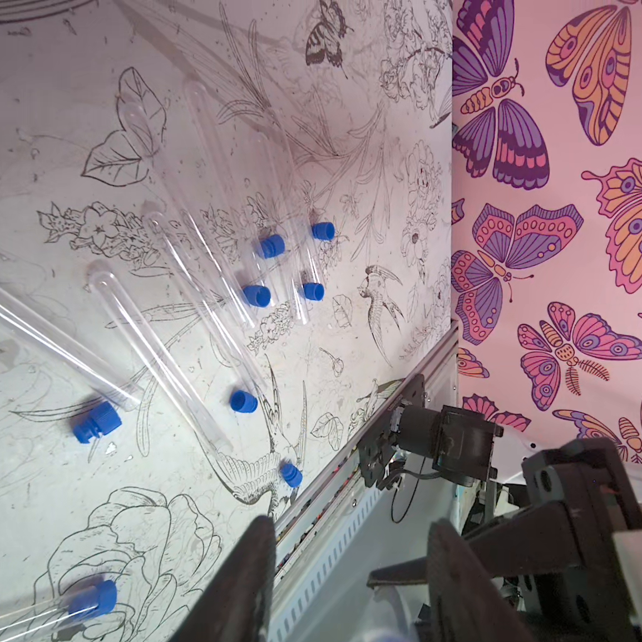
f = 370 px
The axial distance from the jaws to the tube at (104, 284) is 5.2 inches.
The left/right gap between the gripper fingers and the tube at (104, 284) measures 5.4 inches left.
